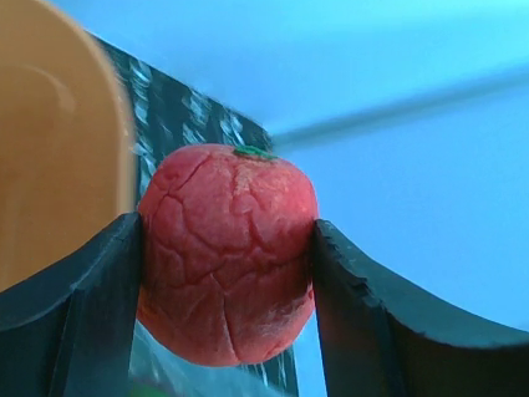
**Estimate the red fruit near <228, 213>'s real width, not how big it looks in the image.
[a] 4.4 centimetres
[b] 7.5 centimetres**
[a] 4.4 centimetres

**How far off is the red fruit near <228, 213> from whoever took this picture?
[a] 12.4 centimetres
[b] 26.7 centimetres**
[a] 12.4 centimetres

